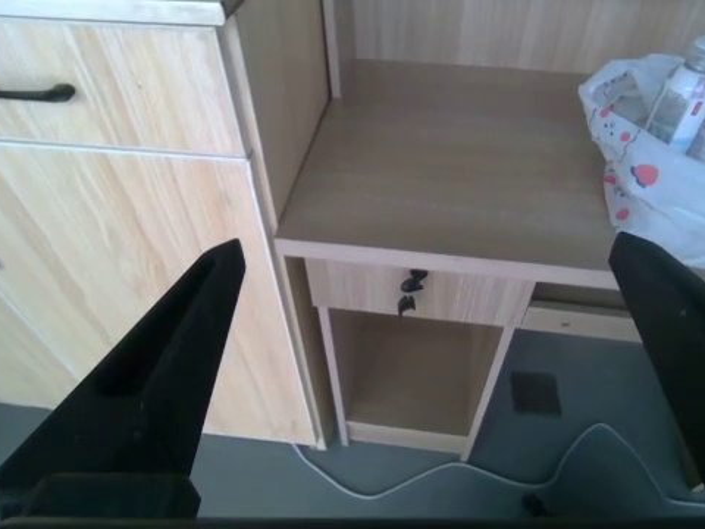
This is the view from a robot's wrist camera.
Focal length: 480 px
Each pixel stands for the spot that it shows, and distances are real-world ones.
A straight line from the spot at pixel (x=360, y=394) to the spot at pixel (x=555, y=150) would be 59.5 cm long.
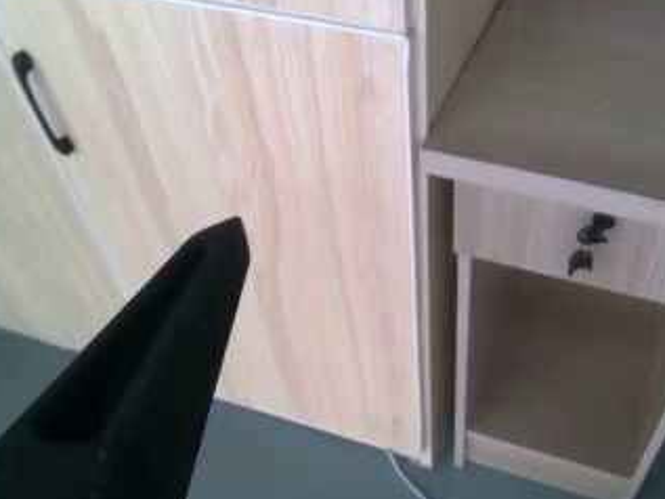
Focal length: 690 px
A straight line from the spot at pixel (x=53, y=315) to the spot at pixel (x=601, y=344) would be 82.9 cm long.
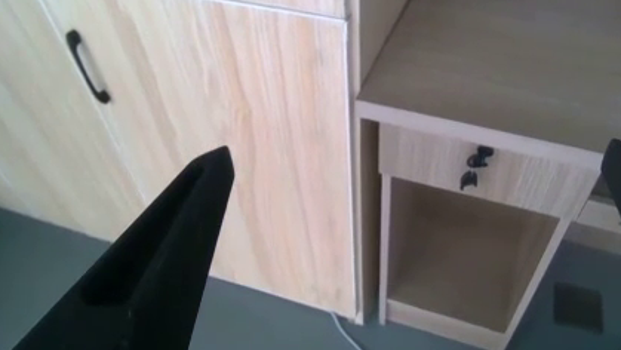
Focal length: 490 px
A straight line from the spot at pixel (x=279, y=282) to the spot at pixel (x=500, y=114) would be 59.5 cm long.
